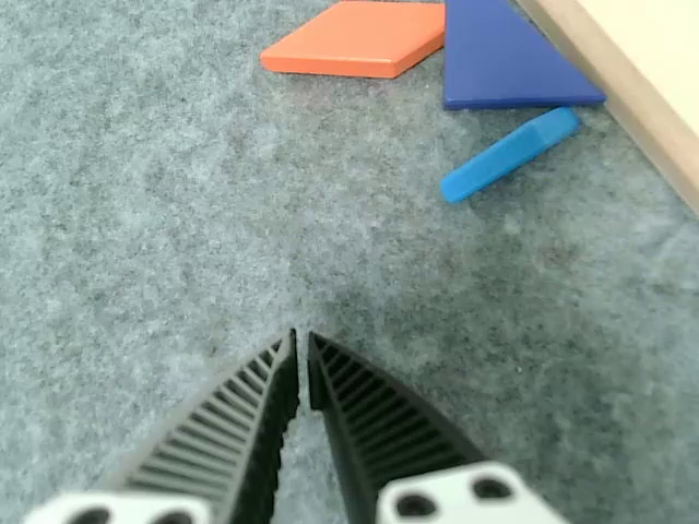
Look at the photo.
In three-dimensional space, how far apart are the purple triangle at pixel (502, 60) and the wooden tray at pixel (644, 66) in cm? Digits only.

3.6

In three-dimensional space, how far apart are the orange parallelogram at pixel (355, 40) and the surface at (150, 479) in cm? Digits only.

12.8

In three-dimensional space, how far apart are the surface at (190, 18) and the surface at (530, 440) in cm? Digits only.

16.8

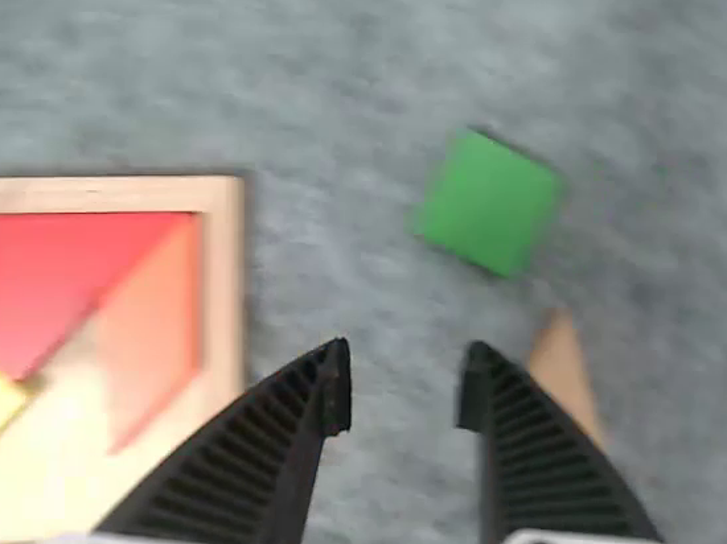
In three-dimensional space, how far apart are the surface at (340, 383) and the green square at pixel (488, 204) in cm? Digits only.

9.1

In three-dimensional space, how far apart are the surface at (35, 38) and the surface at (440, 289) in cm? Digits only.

14.6

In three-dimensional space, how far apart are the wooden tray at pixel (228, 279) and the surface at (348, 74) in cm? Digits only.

7.4

